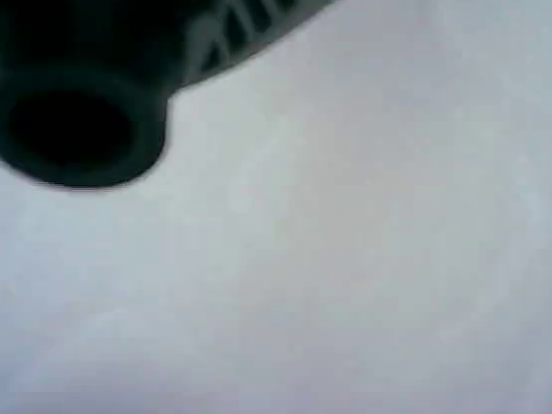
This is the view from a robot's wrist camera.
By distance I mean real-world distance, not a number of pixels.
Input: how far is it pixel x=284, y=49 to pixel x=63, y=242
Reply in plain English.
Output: The straight-line distance between pixel x=284, y=49 and pixel x=63, y=242 is 13.5 centimetres.
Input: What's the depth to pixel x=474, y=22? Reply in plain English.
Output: From the lens, pixel x=474, y=22 is about 17.4 centimetres away.
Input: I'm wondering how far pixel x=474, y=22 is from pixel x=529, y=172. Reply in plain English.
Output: Between pixel x=529, y=172 and pixel x=474, y=22, the distance is 6.8 centimetres.
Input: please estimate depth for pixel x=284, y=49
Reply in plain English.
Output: Pixel x=284, y=49 is at a depth of 18.0 centimetres.
